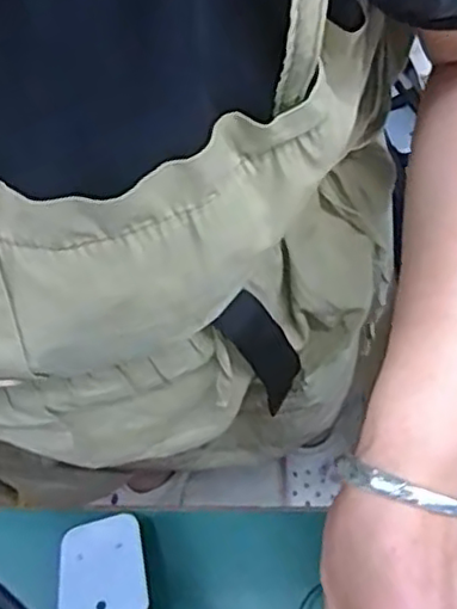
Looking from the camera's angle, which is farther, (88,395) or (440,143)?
(88,395)

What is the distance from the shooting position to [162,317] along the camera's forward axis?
0.244 metres

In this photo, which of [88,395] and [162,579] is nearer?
[88,395]

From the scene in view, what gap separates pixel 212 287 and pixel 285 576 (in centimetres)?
23.6

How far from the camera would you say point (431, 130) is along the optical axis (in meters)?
0.299

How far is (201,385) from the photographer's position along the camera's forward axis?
0.395 meters

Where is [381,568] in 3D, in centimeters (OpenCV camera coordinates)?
(5.7, 9.7, 26.6)

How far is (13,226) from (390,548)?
0.570 feet

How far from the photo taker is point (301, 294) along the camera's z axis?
14.63 inches

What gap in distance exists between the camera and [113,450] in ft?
1.369

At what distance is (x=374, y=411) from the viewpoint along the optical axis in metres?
0.281

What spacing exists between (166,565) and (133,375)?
0.452 feet

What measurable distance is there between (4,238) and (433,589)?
191 mm

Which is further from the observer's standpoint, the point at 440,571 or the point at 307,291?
the point at 307,291

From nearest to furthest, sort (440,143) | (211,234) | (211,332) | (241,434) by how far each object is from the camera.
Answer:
(211,234) → (440,143) → (211,332) → (241,434)

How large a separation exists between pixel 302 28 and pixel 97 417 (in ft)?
0.894

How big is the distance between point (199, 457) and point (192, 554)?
9.86 inches

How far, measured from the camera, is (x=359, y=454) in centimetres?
28.3

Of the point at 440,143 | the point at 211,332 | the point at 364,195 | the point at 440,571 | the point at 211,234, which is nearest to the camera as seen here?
the point at 211,234

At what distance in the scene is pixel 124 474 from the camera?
65.4cm

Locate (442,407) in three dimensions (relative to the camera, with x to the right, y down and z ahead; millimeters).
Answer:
(81, 39, 270)

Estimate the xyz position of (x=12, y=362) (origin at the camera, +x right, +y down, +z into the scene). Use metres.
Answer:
(-0.071, 0.019, 0.252)

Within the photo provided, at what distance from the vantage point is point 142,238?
0.694 ft
